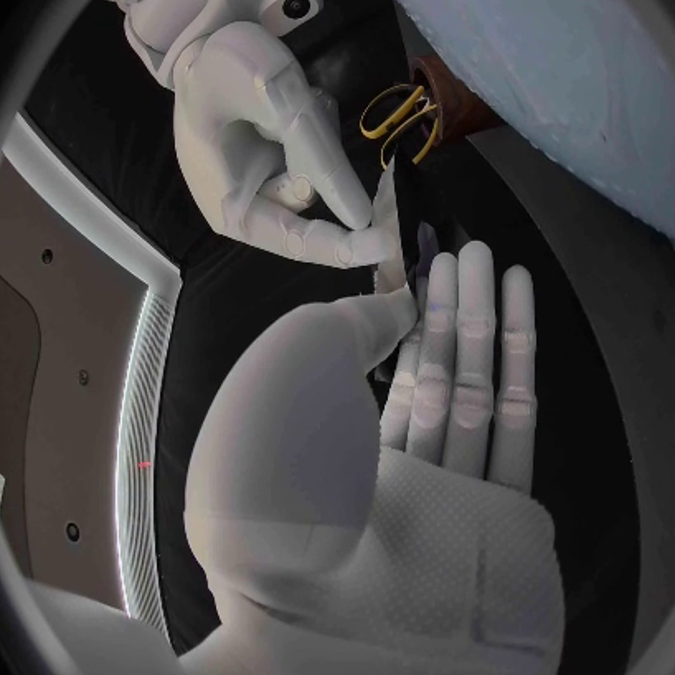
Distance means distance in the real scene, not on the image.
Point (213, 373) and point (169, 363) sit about 50.7 cm from each other.
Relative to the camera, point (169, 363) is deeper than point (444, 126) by 94.0 cm.
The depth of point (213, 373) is 89.2 cm.
